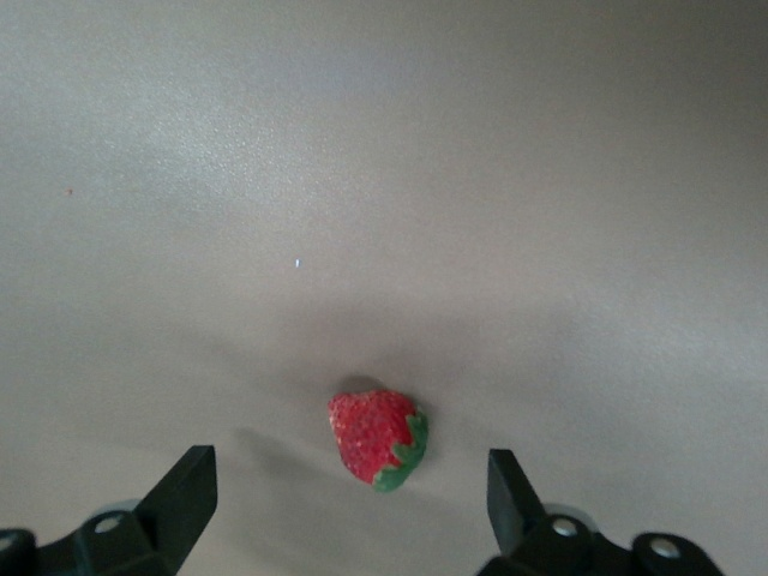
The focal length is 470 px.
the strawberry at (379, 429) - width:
3.0 centimeters
